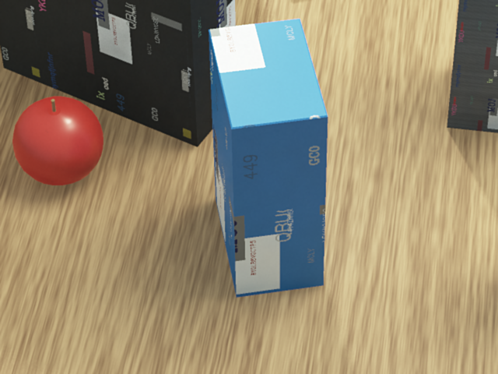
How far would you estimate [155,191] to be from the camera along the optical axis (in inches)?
49.19

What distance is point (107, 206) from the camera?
1.240 metres

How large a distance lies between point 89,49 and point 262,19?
0.168 m

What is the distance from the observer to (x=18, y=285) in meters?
1.191

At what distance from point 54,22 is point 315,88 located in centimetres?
26.4

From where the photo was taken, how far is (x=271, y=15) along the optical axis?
4.521 ft

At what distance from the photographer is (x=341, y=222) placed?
122.6cm

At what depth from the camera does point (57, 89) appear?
1.321 meters

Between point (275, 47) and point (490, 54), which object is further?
point (490, 54)

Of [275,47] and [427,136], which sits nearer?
[275,47]

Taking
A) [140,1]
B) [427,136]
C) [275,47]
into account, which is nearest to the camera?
[275,47]

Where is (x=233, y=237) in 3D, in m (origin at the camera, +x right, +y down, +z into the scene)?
(-0.010, 0.033, 1.146)

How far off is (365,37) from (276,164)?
0.965 feet

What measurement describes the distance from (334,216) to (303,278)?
7.0 centimetres

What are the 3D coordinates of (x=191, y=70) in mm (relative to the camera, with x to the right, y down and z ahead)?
(-40, -81, 1224)

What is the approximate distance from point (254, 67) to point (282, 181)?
2.92 inches

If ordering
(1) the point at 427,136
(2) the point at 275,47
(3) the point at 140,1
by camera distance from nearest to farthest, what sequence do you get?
(2) the point at 275,47
(3) the point at 140,1
(1) the point at 427,136

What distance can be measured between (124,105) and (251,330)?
0.222 meters

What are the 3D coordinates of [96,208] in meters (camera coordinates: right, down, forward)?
(-0.107, 0.015, 1.239)

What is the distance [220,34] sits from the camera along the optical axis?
1123 mm

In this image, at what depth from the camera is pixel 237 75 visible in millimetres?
1096

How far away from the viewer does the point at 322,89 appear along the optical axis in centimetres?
131.9
